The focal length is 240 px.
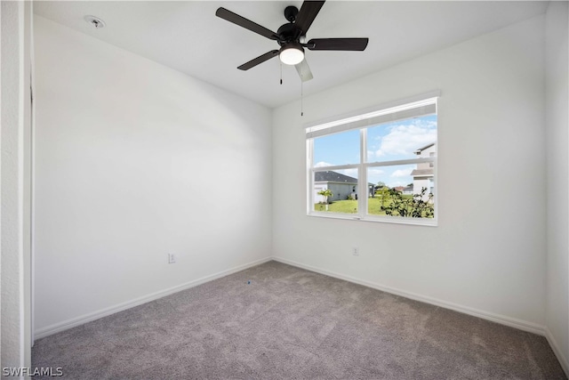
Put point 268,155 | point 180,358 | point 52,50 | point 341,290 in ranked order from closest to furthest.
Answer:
point 180,358
point 52,50
point 341,290
point 268,155

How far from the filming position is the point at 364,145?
313 cm

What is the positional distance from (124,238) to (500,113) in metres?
3.78

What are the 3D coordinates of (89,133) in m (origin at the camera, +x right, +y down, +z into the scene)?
(-1.81, -0.52, 2.19)

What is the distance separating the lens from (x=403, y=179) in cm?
285

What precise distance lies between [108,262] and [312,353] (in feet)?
6.76

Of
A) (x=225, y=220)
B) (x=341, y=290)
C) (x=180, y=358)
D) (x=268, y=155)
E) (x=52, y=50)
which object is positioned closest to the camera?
(x=180, y=358)

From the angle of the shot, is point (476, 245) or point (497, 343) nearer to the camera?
point (497, 343)

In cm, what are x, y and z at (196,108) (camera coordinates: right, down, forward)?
(-111, -104, 300)

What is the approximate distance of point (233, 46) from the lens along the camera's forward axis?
92.9 inches

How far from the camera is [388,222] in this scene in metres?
2.81

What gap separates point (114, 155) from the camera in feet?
7.69

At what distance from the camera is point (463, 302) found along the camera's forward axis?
2.31 m

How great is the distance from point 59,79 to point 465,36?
367cm

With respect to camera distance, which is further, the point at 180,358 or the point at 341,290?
the point at 341,290

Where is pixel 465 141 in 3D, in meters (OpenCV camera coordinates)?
(1.76, -0.48, 2.30)

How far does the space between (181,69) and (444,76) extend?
9.48 feet

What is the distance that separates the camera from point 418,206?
273cm

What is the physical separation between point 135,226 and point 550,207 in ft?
12.3

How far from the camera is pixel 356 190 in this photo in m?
3.22

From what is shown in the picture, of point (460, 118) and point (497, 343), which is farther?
point (460, 118)

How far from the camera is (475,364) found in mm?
1641

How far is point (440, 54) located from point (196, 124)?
283 cm
